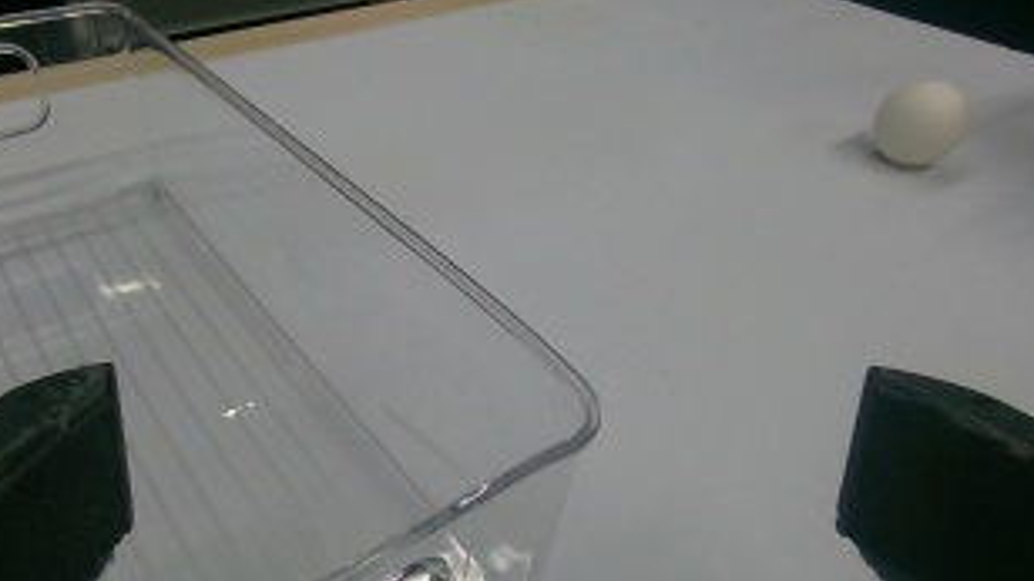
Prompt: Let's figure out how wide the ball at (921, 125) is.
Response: 4 centimetres.

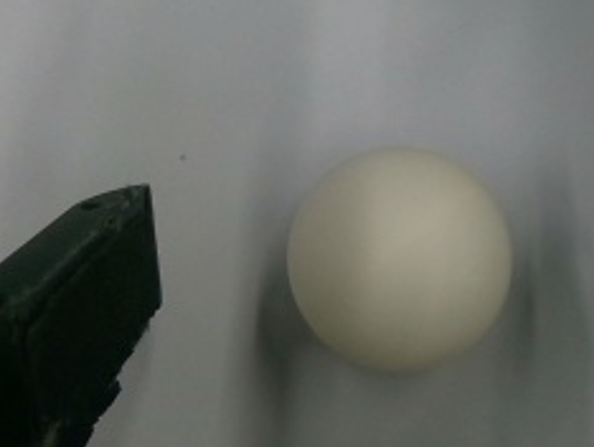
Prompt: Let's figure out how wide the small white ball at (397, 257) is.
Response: 4 centimetres.

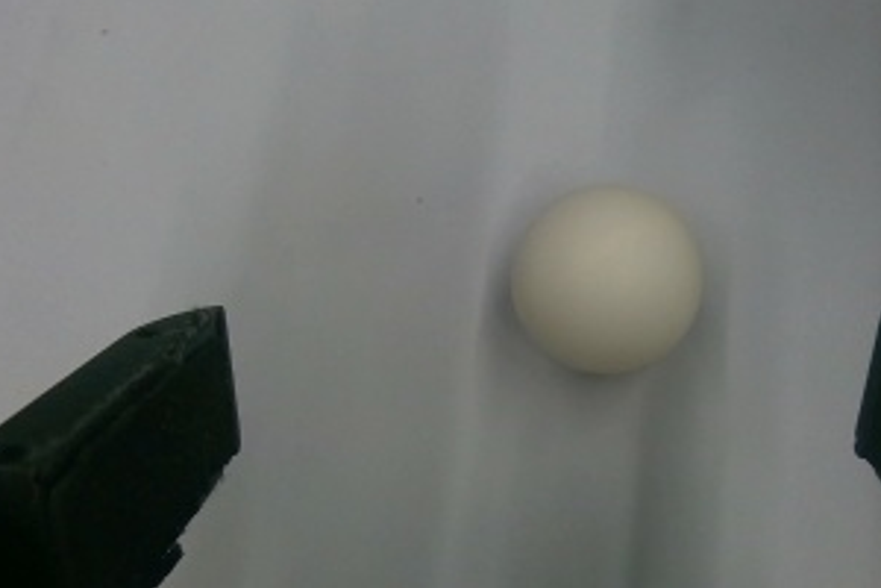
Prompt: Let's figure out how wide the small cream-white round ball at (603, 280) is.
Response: 4 centimetres.

